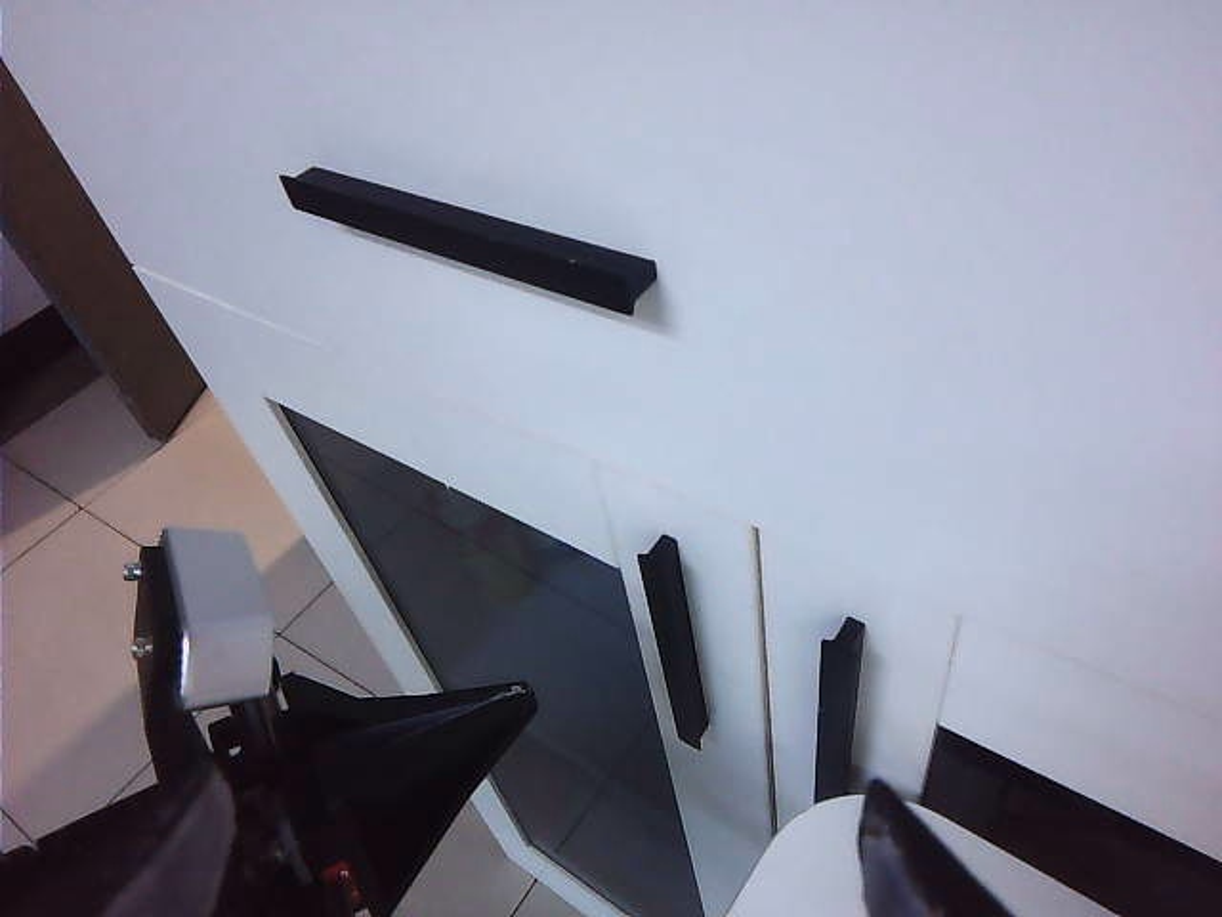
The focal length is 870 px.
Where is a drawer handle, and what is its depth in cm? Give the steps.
Location: (596, 276)
Edges: (459, 260), (473, 210)
Size in pixels = √((473 - 459)² + (260 - 210)²) = 52 px
Actual size ≈ 1.5 cm
Distance = focal length · actual size / size in pixels = 870 · 1.5 / 52 = 25.1 cm
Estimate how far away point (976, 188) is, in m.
0.173
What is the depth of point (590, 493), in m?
0.345
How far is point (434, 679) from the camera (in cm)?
65.5
